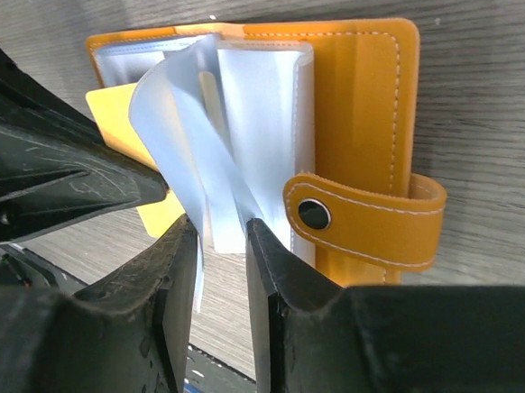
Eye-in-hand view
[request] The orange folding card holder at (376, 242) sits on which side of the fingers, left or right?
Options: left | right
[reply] right
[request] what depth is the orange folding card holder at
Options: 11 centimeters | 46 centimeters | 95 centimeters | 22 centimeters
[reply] 11 centimeters
